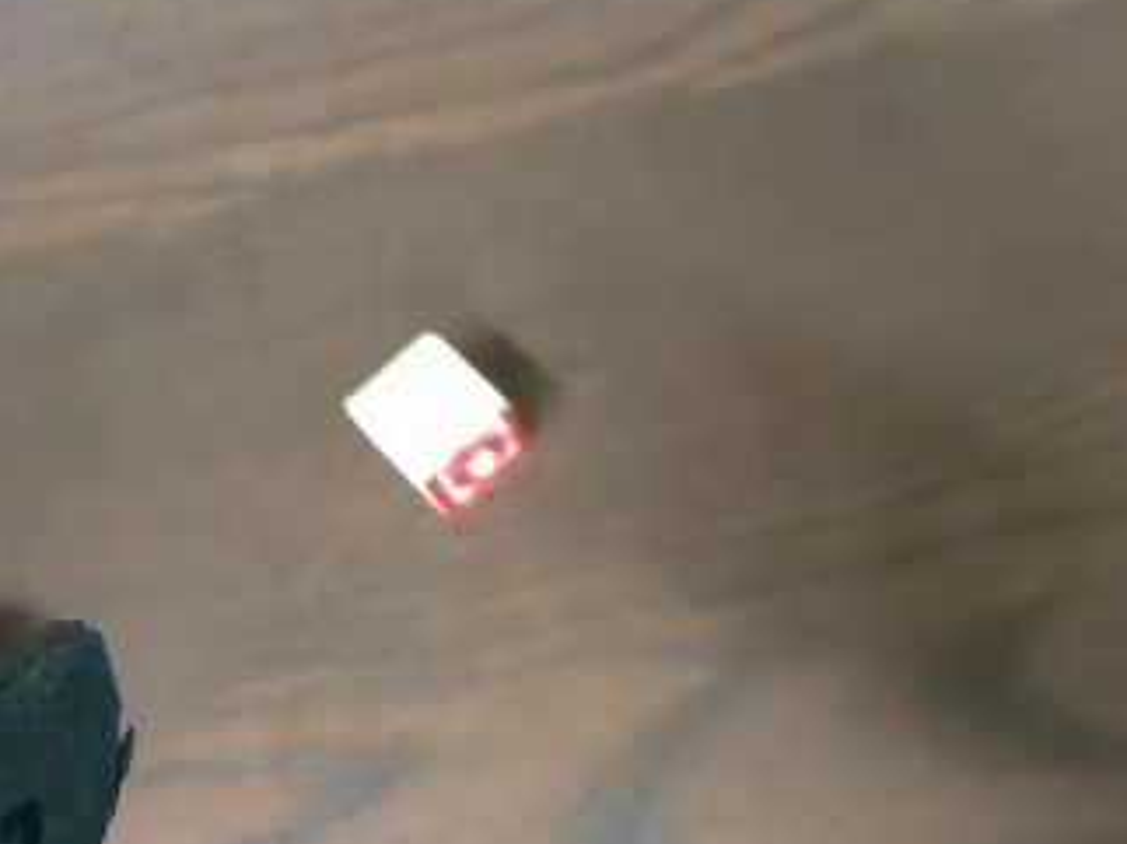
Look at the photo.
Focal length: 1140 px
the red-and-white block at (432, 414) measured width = 4.0 cm
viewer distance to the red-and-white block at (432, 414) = 28.6 cm
